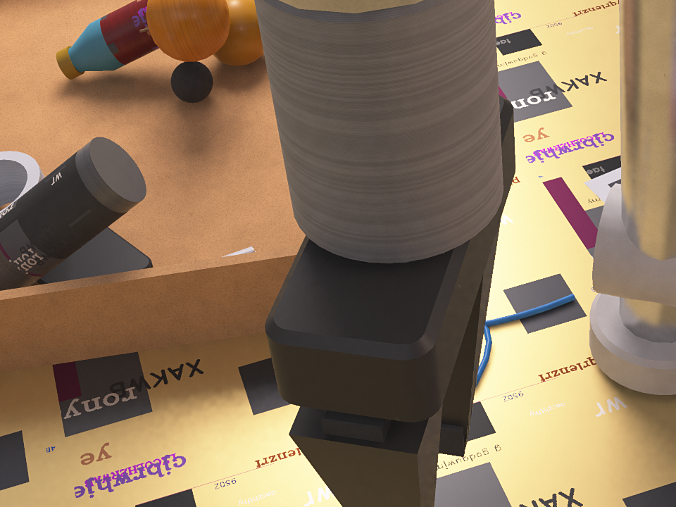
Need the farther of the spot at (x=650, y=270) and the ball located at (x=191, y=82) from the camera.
The ball located at (x=191, y=82)

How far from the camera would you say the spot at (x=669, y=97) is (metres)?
Approx. 0.76 metres

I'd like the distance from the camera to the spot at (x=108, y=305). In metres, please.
Approx. 1.00 metres

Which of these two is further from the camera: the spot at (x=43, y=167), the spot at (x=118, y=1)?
The spot at (x=118, y=1)

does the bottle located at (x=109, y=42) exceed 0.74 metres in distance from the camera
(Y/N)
Y

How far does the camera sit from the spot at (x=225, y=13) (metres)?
Approx. 1.20 metres

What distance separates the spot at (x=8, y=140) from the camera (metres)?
Approx. 1.25 metres

